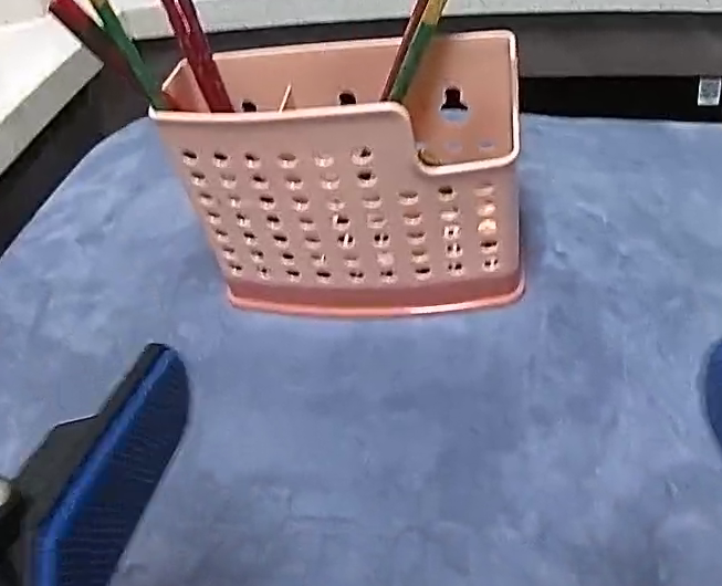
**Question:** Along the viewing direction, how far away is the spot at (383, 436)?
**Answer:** 351 millimetres.

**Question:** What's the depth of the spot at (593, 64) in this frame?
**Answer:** 646 millimetres.

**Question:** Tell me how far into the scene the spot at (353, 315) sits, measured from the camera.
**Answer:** 409 millimetres.

